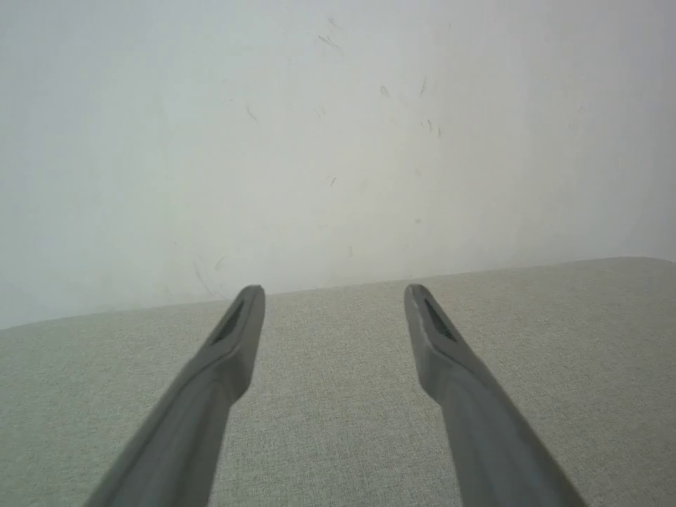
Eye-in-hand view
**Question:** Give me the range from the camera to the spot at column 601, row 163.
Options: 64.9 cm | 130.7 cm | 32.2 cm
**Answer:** 64.9 cm

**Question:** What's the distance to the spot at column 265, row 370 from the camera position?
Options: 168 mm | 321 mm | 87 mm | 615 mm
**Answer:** 321 mm

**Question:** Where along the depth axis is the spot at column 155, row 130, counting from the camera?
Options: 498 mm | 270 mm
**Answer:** 498 mm

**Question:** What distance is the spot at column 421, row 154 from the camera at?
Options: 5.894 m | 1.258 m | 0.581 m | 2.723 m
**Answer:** 0.581 m

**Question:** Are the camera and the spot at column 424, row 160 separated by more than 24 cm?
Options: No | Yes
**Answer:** Yes

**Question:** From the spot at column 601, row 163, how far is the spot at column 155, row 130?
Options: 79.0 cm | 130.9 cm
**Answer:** 79.0 cm

